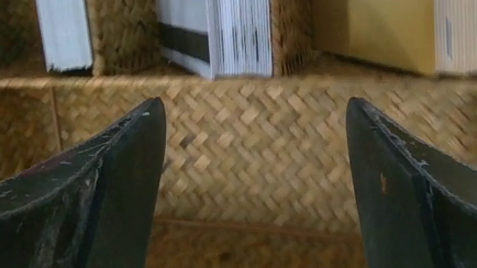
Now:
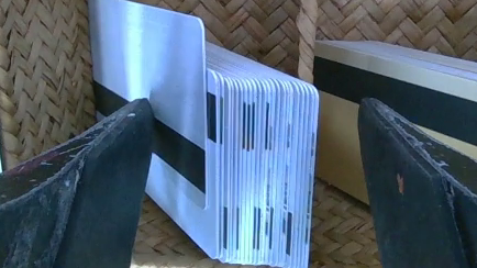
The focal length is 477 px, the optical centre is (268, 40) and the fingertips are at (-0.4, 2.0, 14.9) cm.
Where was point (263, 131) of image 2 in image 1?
out of view
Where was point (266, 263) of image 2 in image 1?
[244, 71]
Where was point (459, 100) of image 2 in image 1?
out of view
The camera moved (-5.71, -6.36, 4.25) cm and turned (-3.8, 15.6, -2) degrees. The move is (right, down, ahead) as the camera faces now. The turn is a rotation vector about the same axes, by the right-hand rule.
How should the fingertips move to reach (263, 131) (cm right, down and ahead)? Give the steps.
In image 1: out of view, so can't triangulate
Estimated depth ≈ 12.2 cm
Right of the camera = (x - centre x) * depth / focal length = (263 - 268) * 12.2 / 477 = -0.1 cm
Down from the camera = (y - centre y) * depth / focal length = (131 - 40) * 12.2 / 477 = 2.3 cm
From the fingertips = (right, down, depth) - fingertips = (-0.1, 2.3, 12.2) - (-0.4, 2.0, 14.9) = (0.3, 0.3, -2.7) cm
Between the fingers? no
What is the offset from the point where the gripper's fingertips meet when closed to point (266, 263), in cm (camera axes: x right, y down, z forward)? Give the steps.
In image 1: (244, 71)
Lens distortion: small
With the camera's turn undone = (244, 71) rotated by (3.8, -15.6, 2) degrees = (108, 37)
Parallax in y = 37 - 263 = -226 px
Pixels from centre = 37 - 40 = -3 px
Depth = (focal length * move down - pixels from centre * move ahead) / parallax = (477 * (-6.36) - (-3) * 4.25) / (-226) = (-3033.72 - (-12.75)) / (-226) = -3020.97 / (-226) = 13.4 cm
Right of the camera = (x - centre x) * depth / focal length = (266 - 268) * 13.4 / 477 = -0.1 cm
Down from the camera = (y - centre y) * depth / focal length = (263 - 40) * 13.4 / 477 = 6.3 cm
From the fingertips = (right, down, depth) - fingertips = (-0.1, 6.3, 13.4) - (-0.4, 2.0, 14.9) = (0.3, 4.3, -1.5) cm
Between the fingers? maybe
